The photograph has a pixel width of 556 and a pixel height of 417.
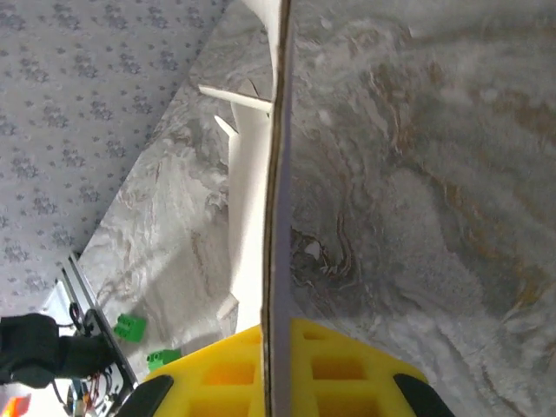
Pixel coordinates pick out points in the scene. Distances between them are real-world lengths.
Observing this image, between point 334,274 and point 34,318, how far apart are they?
435mm

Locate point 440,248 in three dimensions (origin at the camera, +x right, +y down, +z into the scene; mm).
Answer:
(146, 36, 304)

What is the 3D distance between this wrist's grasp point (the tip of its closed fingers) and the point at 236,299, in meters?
0.346

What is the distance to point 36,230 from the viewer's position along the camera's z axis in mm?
709

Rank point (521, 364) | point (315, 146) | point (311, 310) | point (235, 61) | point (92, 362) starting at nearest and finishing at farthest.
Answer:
point (521, 364) < point (311, 310) < point (315, 146) < point (92, 362) < point (235, 61)

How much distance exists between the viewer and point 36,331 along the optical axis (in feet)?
1.537

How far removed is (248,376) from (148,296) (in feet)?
1.694

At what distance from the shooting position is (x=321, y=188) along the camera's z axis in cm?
40.9

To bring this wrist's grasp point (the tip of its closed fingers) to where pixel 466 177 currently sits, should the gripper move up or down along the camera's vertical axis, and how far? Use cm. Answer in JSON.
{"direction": "up", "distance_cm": 6.4}

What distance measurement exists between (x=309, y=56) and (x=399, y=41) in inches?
5.60

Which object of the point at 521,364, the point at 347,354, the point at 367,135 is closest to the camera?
the point at 347,354

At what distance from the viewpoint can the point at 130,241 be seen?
63.4cm

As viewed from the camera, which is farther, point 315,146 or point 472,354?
point 315,146

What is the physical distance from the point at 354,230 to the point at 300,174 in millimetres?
115

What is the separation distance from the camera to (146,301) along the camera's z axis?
1.762ft

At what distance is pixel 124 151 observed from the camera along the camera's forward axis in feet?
2.514

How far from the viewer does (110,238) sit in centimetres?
68.6

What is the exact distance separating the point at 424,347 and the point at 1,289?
32.58 inches

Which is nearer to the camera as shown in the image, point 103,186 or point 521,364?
point 521,364

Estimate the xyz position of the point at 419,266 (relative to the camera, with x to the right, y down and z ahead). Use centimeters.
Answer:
(12.8, 5.3, 31.0)

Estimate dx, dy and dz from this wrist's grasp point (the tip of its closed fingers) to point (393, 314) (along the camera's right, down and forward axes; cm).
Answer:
(10.4, 6.0, 21.5)

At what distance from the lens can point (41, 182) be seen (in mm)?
684

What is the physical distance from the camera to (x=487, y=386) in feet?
0.818

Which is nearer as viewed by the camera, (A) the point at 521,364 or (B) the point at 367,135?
(A) the point at 521,364

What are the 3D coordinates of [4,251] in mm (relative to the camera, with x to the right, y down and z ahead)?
(-561, 87, 687)

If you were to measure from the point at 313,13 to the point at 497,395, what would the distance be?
0.556 meters

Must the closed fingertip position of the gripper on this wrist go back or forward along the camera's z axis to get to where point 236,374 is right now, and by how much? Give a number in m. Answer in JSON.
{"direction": "back", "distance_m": 0.021}
